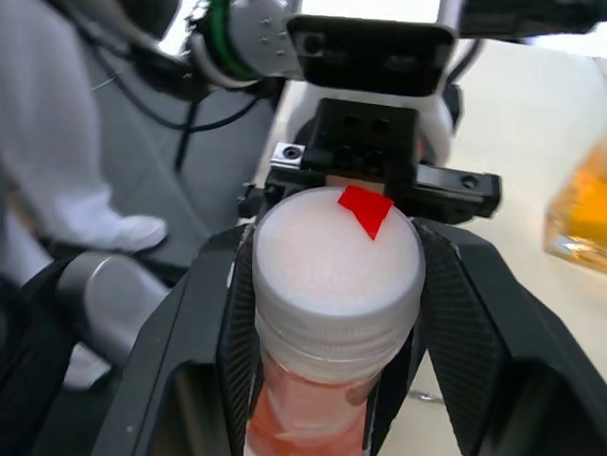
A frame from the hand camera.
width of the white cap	1.3 inches
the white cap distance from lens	3.2 inches
